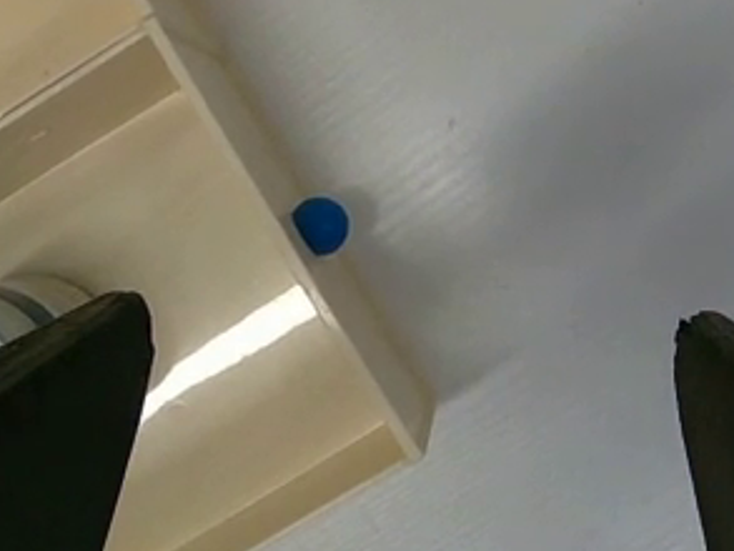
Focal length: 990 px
Could you check which is nearer to the camera, the spot at column 78, row 131 or the spot at column 91, row 336? Answer: The spot at column 91, row 336.
Say the depth of the spot at column 544, row 447. Report lengths in inches. Answer: 13.9 inches.
Estimate the distance from the camera to the spot at column 524, row 281. Report lengths in inches. Answer: 13.7 inches.
Work out how far the spot at column 632, row 417 is from the camera's viewpoint. Report lengths in inches. Answer: 13.7 inches.
Quick one: depth of the spot at column 372, row 289? Report lengths in inches. Answer: 14.0 inches.
Range to the spot at column 336, row 141? Report lengths in inches. Answer: 13.9 inches.
